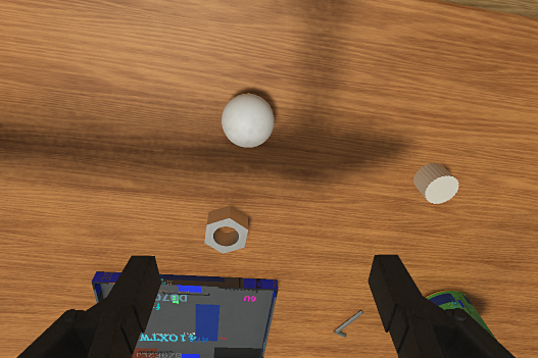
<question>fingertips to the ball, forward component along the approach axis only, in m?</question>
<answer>0.106</answer>
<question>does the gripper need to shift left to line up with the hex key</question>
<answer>no</answer>
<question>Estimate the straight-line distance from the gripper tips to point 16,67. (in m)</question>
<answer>0.233</answer>
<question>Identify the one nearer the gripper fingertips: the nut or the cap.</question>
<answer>nut</answer>
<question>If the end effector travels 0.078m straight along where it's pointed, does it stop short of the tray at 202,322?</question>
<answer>yes</answer>
